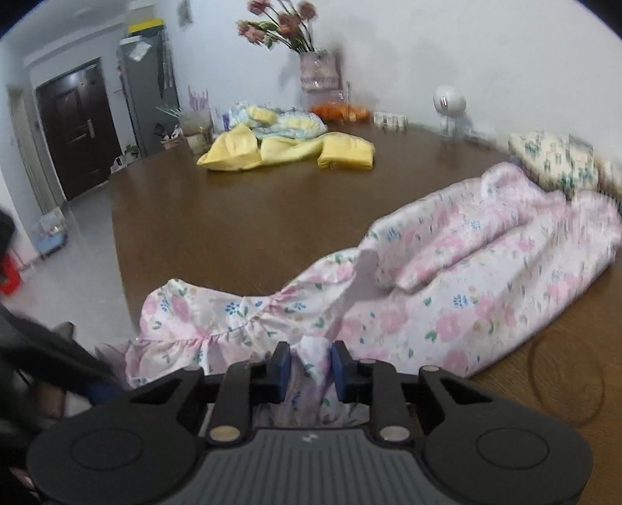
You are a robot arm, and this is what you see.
What's the depth to the spot at pixel [347, 49]?
Answer:
The camera sees the spot at pixel [347, 49] at a depth of 73.9 centimetres.
What is the depth value of the floral garment seen at [447, 280]?
Answer:
From the lens, the floral garment seen at [447, 280] is about 17.1 centimetres away.
Is the gap between the camera and the spot at pixel [143, 256] smaller than 20 centimetres?
Answer:
No
